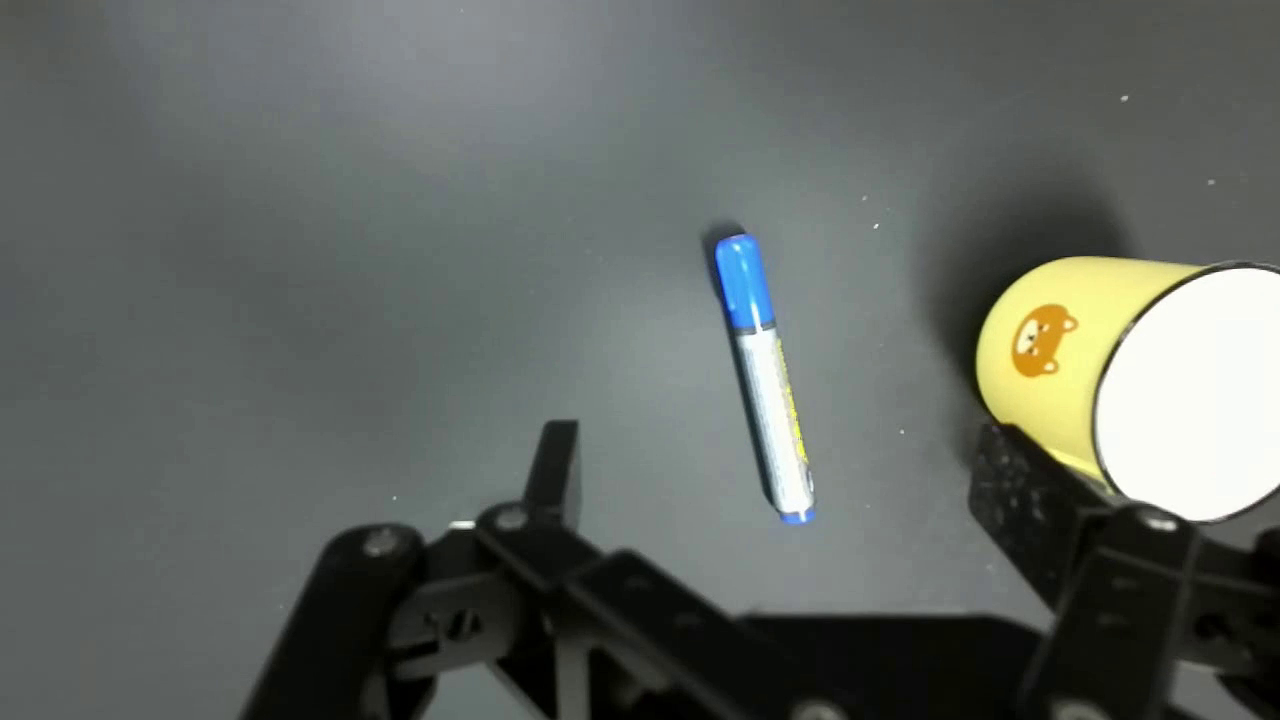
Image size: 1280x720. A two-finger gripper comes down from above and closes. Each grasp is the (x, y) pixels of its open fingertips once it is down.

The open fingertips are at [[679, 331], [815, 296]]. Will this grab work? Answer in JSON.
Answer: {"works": true}

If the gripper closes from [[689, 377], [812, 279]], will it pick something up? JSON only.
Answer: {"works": true}

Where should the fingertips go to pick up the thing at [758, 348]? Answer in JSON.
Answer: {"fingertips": [[721, 396], [807, 371]]}

